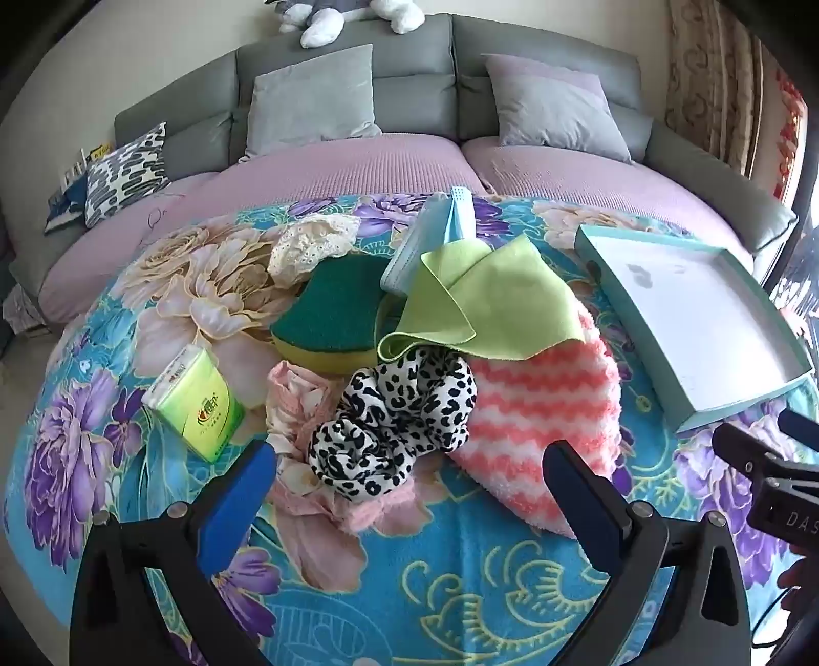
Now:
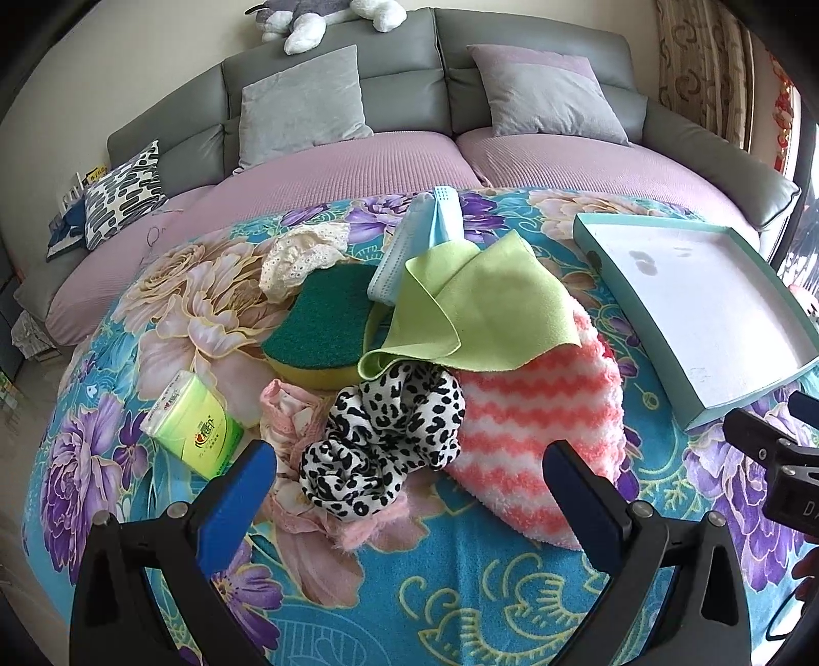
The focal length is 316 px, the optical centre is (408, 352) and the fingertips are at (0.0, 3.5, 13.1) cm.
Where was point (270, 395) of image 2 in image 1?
[277, 375]
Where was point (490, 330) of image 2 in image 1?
[500, 323]
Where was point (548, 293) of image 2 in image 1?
[555, 293]
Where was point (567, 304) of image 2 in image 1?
[572, 304]
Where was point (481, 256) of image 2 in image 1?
[492, 255]
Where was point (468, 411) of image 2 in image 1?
[477, 398]
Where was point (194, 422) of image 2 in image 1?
[198, 398]
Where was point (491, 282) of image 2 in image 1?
[502, 279]
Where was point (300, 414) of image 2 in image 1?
[309, 395]
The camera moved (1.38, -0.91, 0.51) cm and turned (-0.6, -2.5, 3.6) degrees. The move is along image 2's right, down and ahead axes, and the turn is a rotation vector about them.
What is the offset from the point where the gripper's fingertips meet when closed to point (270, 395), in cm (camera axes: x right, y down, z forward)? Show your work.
Same point in image 1: (277, 375)
Lens distortion: too large to triangulate
Estimated depth ≈ 17.8 cm
Right of the camera ≈ -8.4 cm
Down from the camera ≈ 2.6 cm
Offset = (right, down, depth) − fingertips = (-8.4, 2.6, 17.8) − (0.0, 3.5, 13.1) = (-8.4, -0.9, 4.7) cm
Is that point where the fingertips would close? no
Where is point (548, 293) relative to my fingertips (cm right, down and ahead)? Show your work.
Same point in image 1: (555, 293)
Lens distortion: too large to triangulate
Estimated depth ≈ 14.8 cm
Right of the camera ≈ 7.2 cm
Down from the camera ≈ -3.0 cm
Offset = (right, down, depth) − fingertips = (7.2, -3.0, 14.8) − (0.0, 3.5, 13.1) = (7.2, -6.5, 1.7) cm
Is that point where the fingertips would close? no
